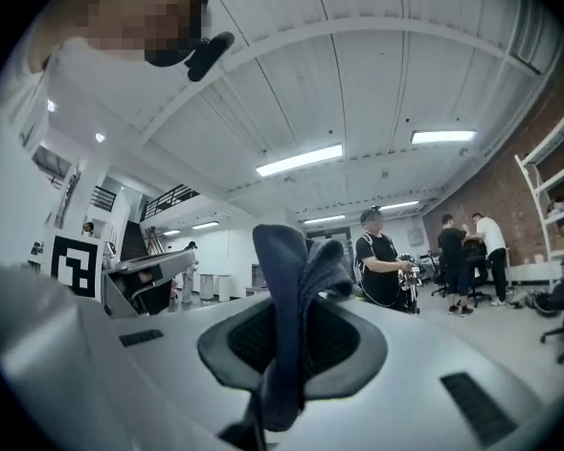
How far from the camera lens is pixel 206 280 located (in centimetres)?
389.3

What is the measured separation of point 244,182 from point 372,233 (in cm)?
259.6

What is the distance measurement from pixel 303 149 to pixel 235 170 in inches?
52.13

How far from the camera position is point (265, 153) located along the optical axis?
2.189 m

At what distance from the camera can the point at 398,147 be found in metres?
1.827

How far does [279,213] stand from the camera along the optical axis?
13.426 ft

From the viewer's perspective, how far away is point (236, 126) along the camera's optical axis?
66.09 inches

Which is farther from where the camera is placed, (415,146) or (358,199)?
(358,199)

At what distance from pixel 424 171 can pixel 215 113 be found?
426.9 cm

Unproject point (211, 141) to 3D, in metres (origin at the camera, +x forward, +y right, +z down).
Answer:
(1.869, -1.081, -1.247)

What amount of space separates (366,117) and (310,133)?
805 millimetres

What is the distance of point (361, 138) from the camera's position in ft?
5.878

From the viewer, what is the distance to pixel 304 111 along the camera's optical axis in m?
1.473

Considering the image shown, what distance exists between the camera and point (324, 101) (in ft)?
4.351

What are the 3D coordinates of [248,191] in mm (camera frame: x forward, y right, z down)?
(3010, -723, -715)

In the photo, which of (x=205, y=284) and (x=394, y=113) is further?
(x=205, y=284)

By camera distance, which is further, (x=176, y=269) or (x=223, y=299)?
(x=223, y=299)

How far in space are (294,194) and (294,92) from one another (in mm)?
2413

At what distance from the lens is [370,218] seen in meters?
1.242

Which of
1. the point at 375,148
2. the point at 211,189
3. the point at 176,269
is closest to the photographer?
the point at 176,269

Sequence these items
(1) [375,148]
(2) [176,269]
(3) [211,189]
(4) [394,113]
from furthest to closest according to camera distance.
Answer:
(3) [211,189], (1) [375,148], (4) [394,113], (2) [176,269]

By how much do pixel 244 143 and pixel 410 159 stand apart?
2.804m

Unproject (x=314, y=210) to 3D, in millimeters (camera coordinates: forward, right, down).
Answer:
(4472, 1036, -491)
